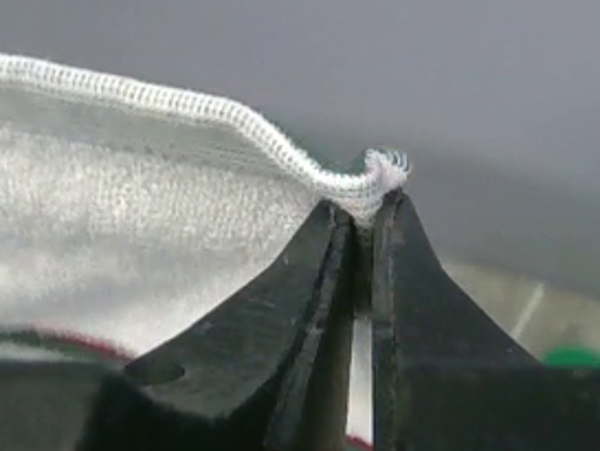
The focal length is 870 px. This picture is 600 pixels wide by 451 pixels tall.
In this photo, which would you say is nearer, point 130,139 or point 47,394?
point 47,394

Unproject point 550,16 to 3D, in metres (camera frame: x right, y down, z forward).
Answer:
(0.081, -0.067, 0.266)

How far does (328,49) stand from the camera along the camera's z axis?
0.320m

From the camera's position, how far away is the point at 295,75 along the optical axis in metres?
0.344

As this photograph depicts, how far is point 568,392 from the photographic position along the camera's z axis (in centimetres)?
3.3

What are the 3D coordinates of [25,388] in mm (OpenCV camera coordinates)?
(-10, 6, 36)

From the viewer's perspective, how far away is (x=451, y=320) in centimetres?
9.0

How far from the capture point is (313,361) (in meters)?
0.082

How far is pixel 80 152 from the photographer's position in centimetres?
16.7

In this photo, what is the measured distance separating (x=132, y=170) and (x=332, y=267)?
6.7 centimetres

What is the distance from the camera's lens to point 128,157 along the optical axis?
164mm

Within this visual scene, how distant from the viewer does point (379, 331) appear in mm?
90

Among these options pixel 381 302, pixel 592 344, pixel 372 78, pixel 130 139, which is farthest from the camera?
pixel 592 344

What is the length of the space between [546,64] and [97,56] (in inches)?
7.61

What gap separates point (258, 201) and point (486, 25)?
5.96 inches

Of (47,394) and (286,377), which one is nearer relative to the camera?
(47,394)

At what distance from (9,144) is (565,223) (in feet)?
0.938

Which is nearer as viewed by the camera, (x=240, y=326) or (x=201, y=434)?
(x=201, y=434)

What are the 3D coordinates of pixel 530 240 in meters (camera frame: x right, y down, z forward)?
(0.113, 0.008, 0.417)

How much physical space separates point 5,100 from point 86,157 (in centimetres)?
1.8

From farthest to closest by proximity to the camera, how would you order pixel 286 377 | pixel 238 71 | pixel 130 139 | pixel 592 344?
1. pixel 592 344
2. pixel 238 71
3. pixel 130 139
4. pixel 286 377

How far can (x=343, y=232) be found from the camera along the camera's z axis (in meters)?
0.124

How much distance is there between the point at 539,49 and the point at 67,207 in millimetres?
176
